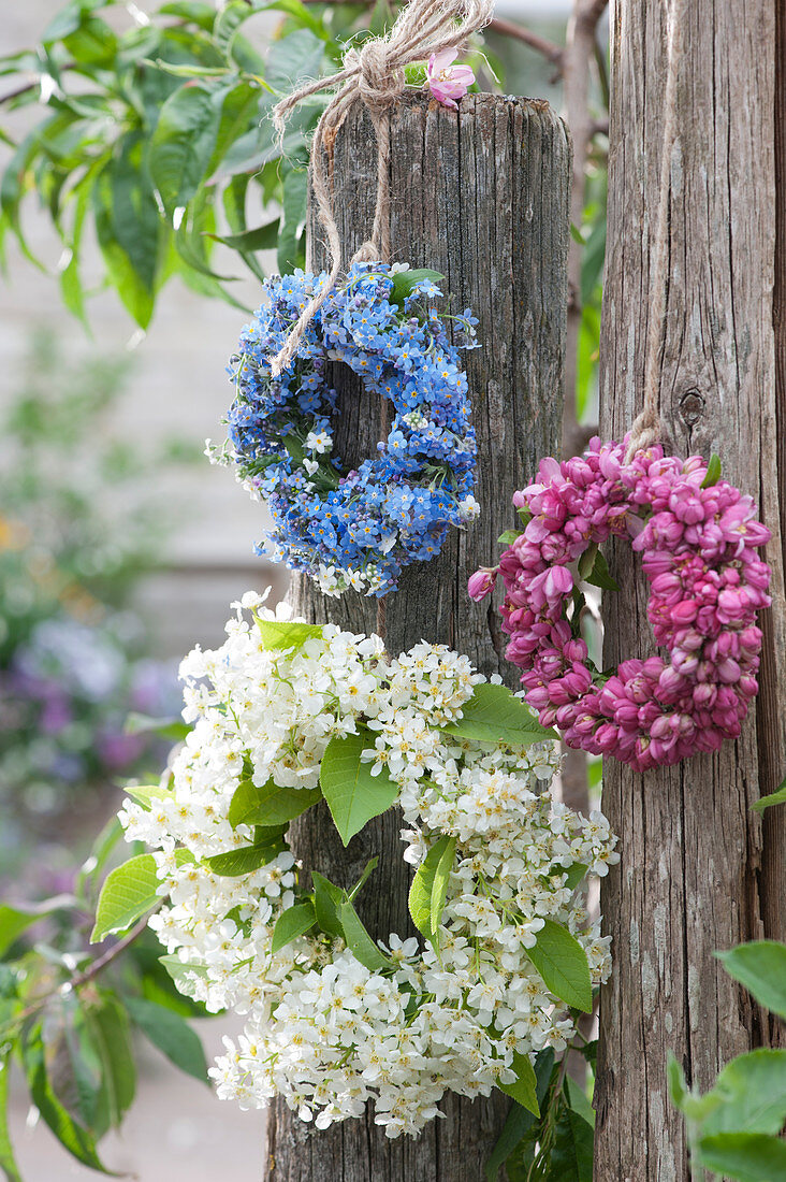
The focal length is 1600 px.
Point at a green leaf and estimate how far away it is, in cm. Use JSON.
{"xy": [130, 226], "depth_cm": 75.7}
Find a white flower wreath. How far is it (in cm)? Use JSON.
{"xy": [317, 935], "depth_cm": 56.8}
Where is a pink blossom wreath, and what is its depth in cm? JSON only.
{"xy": [679, 604], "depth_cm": 50.2}
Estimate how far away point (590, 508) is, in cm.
51.9
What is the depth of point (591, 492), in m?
0.52
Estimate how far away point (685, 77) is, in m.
0.55
